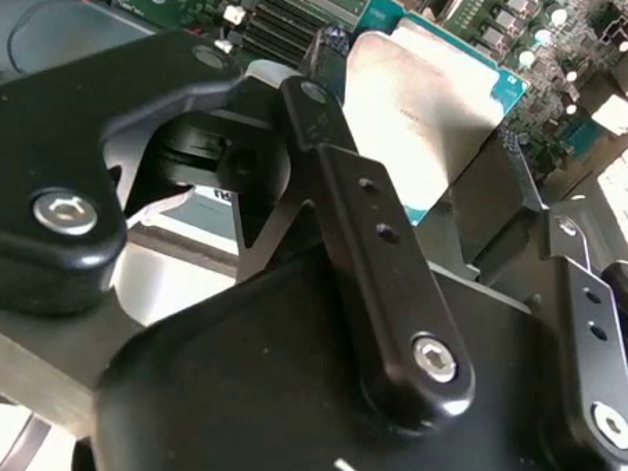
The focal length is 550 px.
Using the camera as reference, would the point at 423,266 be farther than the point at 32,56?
No

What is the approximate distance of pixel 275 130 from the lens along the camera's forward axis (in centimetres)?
10.0

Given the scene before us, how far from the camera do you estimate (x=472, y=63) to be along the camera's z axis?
139mm

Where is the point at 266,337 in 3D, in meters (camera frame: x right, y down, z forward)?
(-0.005, 0.012, 0.062)

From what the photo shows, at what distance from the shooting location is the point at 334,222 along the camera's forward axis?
0.248 ft

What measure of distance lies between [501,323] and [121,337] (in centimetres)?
5.3

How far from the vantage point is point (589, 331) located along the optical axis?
79 mm

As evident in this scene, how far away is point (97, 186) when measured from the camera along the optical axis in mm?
69

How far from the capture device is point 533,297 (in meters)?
0.09

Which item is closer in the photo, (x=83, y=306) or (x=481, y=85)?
(x=83, y=306)

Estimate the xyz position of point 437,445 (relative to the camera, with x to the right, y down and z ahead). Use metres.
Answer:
(0.014, 0.023, 0.059)

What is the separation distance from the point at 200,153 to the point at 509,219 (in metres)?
0.07

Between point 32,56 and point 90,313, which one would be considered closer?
point 90,313

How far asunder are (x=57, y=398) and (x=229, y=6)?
0.27 meters

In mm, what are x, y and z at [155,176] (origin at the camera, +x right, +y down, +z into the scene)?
(-28, -10, 102)

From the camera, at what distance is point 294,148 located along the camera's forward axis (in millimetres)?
91

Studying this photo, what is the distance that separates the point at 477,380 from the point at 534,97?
11.68 inches

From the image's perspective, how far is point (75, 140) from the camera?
0.07 m

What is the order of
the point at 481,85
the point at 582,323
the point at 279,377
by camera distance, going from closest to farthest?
1. the point at 279,377
2. the point at 582,323
3. the point at 481,85

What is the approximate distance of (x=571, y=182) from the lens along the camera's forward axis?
1.092 ft

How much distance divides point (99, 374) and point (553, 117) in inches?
13.09

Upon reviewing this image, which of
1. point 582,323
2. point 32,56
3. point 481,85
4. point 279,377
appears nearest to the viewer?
point 279,377
